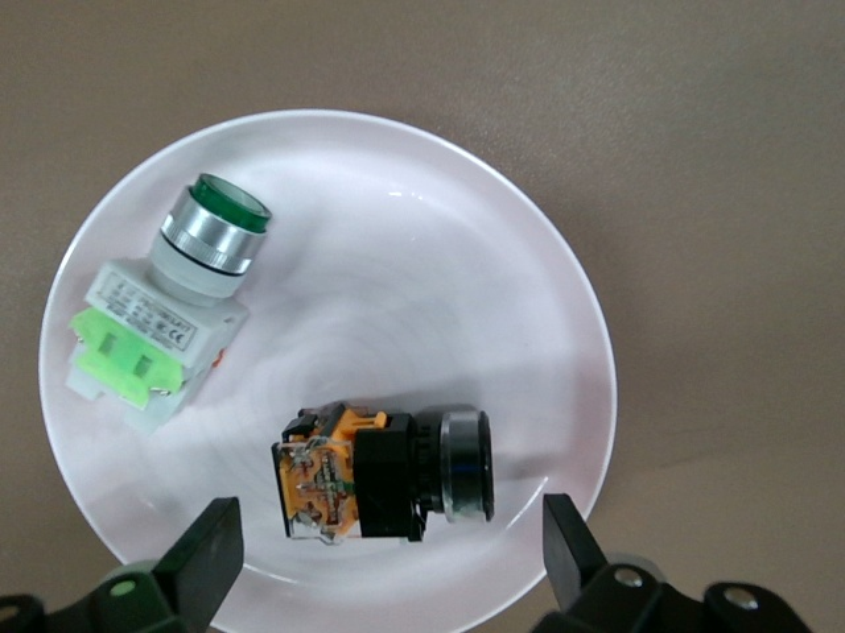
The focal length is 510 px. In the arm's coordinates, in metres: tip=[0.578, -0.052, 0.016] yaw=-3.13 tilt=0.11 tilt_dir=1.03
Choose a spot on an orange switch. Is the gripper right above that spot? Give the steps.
Orange switch: at (383, 471)
Going straight down, the gripper lands at: (391, 504)
Offset right in the image: about -0.002 m
Offset up in the image: about 0.014 m
Image right, in the arm's axes = (cos(yaw), sin(yaw)) = (cos(-3.13), sin(-3.13)) = (-1.000, -0.012)
Image up, in the arm's axes = (-sin(yaw), cos(yaw)) = (0.012, -1.000)
Move = offset right * image right + offset up * image up = -0.002 * (-1.000, -0.012) + 0.014 * (0.012, -1.000) = (0.002, -0.014) m
New position = tip + move = (0.578, -0.052) + (0.002, -0.014) = (0.580, -0.066) m
Distance to move = sqrt(0.002^2 + (-0.014)^2) = 0.014 m
Lined up (within 0.02 m)? 0.014 < 0.02, so yes
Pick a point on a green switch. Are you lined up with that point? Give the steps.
Green switch: at (164, 317)
Going straight down, the gripper lands at: (391, 504)
Offset right in the image: about -0.063 m
Offset up in the image: about 0.063 m
Image right, in the arm's axes = (cos(yaw), sin(yaw)) = (cos(-3.13), sin(-3.13)) = (-1.000, -0.012)
Image up, in the arm's axes = (-sin(yaw), cos(yaw)) = (0.012, -1.000)
Move = offset right * image right + offset up * image up = -0.063 * (-1.000, -0.012) + 0.063 * (0.012, -1.000) = (0.064, -0.062) m
New position = tip + move = (0.578, -0.052) + (0.064, -0.062) = (0.642, -0.114) m
Distance to move = sqrt(0.064^2 + (-0.062)^2) = 0.089 m
Lined up (within 0.02 m)? 0.089 >= 0.02, so no
